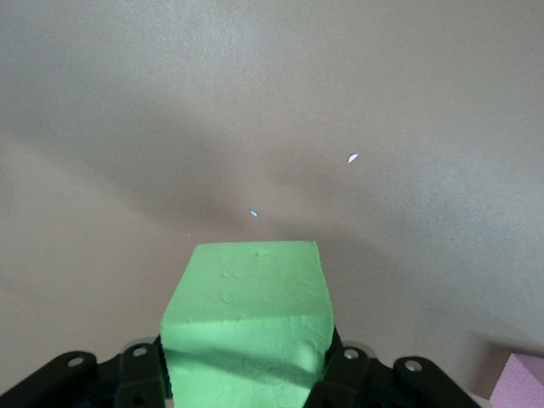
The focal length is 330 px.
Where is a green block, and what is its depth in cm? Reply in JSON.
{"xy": [248, 325], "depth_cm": 11.2}
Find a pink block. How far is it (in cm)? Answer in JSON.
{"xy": [520, 386], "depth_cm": 28.9}
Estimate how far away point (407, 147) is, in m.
0.254
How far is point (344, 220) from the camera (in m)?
0.274
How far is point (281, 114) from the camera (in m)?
0.252
